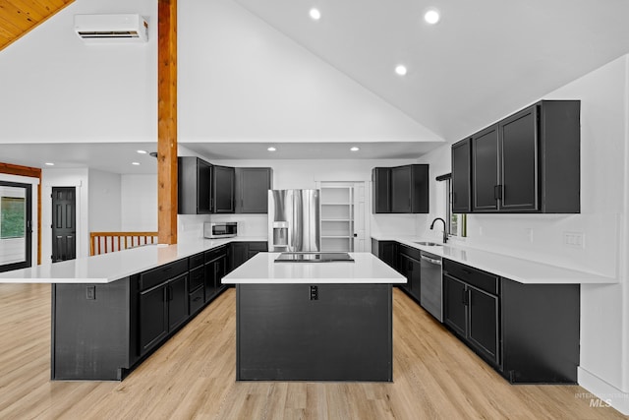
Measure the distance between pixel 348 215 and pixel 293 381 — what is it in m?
4.18

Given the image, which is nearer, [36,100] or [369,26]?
[369,26]

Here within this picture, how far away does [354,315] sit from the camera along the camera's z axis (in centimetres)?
264

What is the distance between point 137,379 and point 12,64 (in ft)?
15.9

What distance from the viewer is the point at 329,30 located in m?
4.01

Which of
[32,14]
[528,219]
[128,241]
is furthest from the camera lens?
[128,241]

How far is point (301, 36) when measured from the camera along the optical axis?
458cm

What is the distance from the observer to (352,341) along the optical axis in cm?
264

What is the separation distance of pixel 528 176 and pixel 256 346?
2.45 m

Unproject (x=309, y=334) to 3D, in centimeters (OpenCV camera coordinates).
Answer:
(-4, 95, 264)

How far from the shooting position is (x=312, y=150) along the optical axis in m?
5.49

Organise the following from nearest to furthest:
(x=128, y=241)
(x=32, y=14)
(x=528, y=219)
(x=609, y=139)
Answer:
(x=609, y=139), (x=528, y=219), (x=32, y=14), (x=128, y=241)

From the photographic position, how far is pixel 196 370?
2857mm

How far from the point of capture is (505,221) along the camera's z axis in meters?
3.56

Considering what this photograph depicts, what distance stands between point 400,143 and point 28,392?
15.5ft

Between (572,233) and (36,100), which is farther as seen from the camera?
(36,100)

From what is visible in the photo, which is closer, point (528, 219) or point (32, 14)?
point (528, 219)

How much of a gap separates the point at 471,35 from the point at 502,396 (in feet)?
8.93

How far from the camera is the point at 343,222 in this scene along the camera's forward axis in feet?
21.5

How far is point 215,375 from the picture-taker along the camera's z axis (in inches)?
109

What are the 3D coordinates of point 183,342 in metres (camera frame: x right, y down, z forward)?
(-1.31, 1.32, 3.45)

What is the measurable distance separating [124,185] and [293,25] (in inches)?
231

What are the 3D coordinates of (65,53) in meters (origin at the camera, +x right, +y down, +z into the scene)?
(-3.46, -2.17, 4.82)
